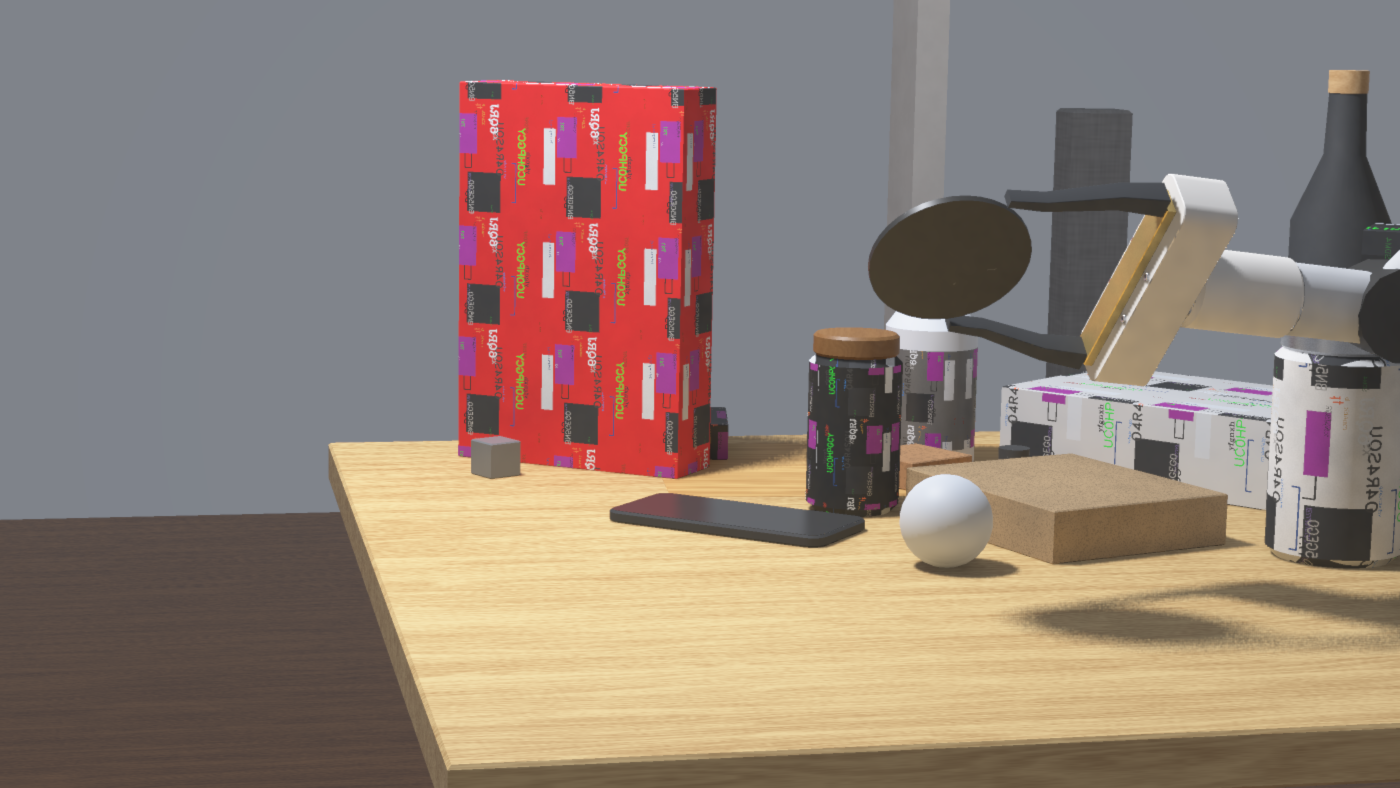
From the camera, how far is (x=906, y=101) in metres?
3.280

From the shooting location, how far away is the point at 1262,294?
143.8cm

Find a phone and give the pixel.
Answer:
(738,520)

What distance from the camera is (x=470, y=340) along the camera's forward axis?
1871 millimetres

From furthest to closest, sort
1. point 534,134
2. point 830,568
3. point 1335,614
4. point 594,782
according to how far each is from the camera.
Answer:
point 534,134 → point 830,568 → point 1335,614 → point 594,782

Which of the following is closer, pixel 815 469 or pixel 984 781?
pixel 984 781

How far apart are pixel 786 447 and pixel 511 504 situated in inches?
12.41

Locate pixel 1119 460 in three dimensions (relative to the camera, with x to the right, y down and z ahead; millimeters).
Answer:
(304, 48, 1809)

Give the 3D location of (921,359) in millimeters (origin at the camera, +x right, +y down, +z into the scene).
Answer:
(164, -26, 1855)

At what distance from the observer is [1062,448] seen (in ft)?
6.034

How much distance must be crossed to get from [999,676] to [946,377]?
0.590m

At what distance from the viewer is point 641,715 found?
3.953 feet

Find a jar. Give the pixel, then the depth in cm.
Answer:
(1333, 456), 154.5 cm

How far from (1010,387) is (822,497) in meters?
0.239

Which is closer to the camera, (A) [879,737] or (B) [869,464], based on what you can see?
(A) [879,737]

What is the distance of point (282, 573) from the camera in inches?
219.10

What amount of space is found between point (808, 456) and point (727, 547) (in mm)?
141

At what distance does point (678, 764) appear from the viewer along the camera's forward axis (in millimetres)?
1141

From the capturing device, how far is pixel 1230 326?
1.446 m
